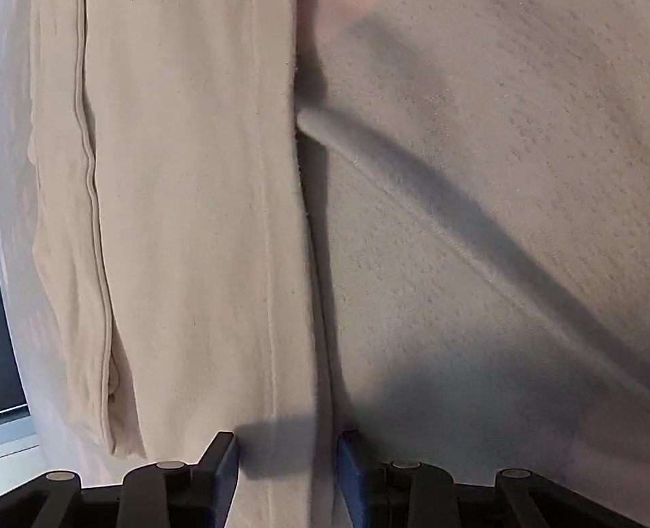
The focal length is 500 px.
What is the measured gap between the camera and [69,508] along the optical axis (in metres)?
0.08

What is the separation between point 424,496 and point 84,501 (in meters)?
0.07

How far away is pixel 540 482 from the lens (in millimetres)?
89

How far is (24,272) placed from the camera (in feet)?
1.95

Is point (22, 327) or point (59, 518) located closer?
point (59, 518)

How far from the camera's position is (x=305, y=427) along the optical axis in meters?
0.15

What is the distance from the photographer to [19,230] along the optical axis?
56.3 cm

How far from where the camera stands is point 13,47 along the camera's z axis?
1.572ft

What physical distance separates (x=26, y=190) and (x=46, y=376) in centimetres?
27.3

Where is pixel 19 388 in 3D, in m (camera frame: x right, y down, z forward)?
(-1.526, 0.586, 2.126)

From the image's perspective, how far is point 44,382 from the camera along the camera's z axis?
0.63m

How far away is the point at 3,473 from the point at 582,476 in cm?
265.8

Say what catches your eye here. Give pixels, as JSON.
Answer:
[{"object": "cream garment", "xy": [180, 177]}, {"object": "bedspread", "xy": [558, 177]}]

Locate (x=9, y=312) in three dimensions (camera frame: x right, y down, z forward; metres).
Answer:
(-0.794, 0.101, 1.088)

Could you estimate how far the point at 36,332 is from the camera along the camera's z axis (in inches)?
23.39
